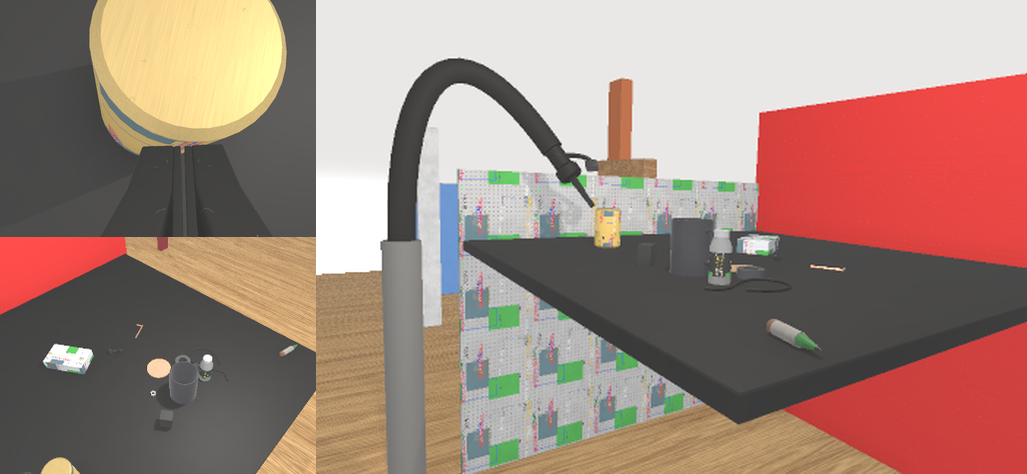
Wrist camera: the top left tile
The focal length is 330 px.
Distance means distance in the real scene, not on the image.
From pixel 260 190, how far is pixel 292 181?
0.03 meters

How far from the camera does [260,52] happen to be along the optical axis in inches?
4.68

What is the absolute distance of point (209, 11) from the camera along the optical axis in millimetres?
119

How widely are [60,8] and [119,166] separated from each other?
0.11 m

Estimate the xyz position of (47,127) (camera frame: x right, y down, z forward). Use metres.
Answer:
(-0.070, 0.006, 0.212)

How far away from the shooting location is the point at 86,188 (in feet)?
0.68

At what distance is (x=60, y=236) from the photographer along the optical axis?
201mm

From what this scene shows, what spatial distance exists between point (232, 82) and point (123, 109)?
0.129 feet

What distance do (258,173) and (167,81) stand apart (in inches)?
5.50

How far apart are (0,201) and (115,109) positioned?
12.4 cm

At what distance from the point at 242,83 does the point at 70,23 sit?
15.1 cm

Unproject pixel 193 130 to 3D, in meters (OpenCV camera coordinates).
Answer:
(0.012, 0.004, 0.111)

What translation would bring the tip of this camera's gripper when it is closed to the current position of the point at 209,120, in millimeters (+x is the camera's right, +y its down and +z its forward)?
(10, -14, 9)

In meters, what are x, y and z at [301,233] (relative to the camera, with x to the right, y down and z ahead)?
(0.098, 0.079, 0.221)

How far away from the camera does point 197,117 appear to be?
11.1 centimetres

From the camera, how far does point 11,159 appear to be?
206mm

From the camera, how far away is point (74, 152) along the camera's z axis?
0.21m

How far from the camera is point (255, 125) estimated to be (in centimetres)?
23.1

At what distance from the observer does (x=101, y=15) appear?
0.373ft
